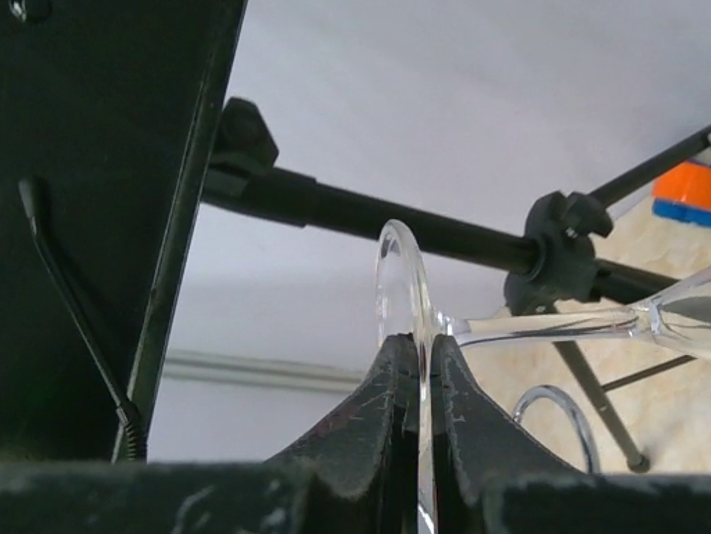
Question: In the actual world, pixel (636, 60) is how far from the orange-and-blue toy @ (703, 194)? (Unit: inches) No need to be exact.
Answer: ~5 in

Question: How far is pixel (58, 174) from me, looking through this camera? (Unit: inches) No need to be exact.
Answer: ~7 in

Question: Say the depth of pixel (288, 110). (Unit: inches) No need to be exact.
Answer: ~19 in

